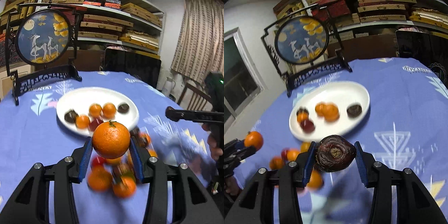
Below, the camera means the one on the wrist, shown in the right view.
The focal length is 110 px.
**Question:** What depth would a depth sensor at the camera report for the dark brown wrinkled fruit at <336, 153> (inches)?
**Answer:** 4.0 inches

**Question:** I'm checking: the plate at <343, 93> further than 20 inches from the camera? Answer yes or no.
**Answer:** No

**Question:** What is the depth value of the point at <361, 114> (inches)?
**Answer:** 9.9 inches

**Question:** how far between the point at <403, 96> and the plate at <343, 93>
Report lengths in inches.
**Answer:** 8.2 inches

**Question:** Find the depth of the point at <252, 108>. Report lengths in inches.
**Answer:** 42.2 inches

